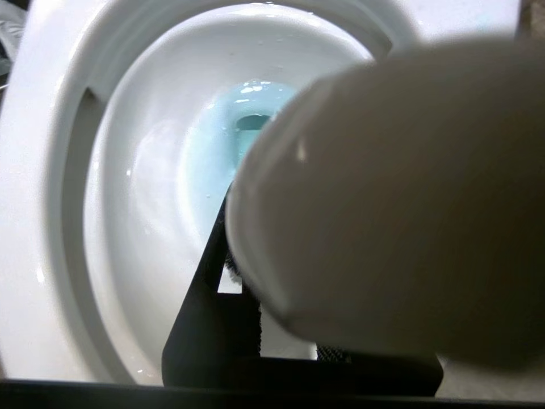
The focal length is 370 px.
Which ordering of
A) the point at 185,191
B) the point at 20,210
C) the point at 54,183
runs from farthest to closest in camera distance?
the point at 185,191 → the point at 54,183 → the point at 20,210

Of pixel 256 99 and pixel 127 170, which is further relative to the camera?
pixel 256 99

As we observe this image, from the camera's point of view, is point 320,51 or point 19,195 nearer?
point 19,195

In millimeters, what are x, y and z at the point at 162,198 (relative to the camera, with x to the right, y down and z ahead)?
(-116, -6, 379)

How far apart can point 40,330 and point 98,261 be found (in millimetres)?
82

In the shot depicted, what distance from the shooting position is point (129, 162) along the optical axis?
0.354m

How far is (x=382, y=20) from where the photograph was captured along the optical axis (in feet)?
1.009

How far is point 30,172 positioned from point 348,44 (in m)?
0.288

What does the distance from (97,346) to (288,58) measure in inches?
12.30

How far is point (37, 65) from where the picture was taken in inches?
10.28

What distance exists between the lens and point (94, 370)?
218 mm

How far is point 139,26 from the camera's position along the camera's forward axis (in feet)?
1.063

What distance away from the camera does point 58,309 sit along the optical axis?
8.95 inches

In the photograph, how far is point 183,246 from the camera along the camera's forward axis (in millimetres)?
369

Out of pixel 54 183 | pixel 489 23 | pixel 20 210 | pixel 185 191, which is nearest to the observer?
pixel 20 210

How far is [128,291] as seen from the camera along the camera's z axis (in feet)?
0.966

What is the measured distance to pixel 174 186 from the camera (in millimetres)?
392

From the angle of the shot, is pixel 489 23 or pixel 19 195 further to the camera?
pixel 489 23

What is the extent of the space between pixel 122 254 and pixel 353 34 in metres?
0.287

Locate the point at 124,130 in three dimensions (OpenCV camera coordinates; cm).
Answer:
(-14.5, -7.3, 34.9)

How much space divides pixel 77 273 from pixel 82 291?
14mm

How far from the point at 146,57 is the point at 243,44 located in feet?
0.320

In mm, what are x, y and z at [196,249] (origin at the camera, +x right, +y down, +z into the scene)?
(-79, 46, 372)
